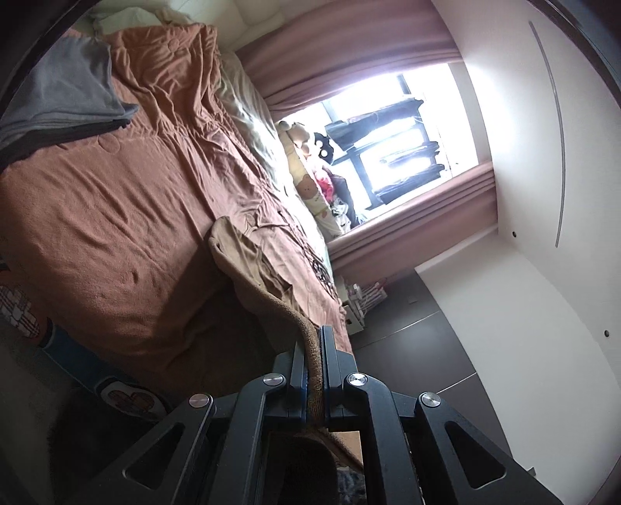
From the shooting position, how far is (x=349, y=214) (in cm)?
231.4

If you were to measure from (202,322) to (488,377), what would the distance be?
1918 millimetres

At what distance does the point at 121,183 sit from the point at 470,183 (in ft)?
8.064

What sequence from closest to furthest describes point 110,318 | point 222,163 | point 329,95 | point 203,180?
point 110,318 → point 203,180 → point 222,163 → point 329,95

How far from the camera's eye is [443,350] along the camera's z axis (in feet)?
5.480

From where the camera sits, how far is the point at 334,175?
6.896ft

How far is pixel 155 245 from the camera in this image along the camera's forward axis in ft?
1.076

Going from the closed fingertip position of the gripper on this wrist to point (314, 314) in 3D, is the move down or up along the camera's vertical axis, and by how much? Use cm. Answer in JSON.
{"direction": "down", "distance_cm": 14.9}

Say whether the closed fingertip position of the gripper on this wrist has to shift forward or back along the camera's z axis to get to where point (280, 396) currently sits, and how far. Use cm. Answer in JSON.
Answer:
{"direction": "back", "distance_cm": 5.5}

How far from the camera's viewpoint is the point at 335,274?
2271mm

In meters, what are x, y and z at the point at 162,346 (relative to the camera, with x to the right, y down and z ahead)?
(-0.194, 0.100, 0.257)

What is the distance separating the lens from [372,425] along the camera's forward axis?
56 mm

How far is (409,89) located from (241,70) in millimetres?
1908

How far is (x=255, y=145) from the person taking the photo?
1.058m

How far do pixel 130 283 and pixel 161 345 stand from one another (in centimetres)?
9.3

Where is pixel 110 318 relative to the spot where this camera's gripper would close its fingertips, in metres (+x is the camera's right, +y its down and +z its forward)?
(-0.233, 0.022, 0.070)

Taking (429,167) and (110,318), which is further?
(429,167)

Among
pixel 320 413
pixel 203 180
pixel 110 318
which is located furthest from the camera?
pixel 203 180

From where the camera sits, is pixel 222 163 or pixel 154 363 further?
pixel 222 163

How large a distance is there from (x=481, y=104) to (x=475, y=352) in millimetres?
2089

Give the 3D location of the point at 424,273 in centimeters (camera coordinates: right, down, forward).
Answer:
(117.8, 4.5, 231.0)

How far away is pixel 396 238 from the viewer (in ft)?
6.933

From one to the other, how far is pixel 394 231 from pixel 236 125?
1.610m

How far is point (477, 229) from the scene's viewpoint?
2.143m

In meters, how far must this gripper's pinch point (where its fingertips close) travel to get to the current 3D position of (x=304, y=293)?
0.816

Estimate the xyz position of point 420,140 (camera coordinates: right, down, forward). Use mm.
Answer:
(1215, -1432, 2174)

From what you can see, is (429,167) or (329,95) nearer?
(329,95)
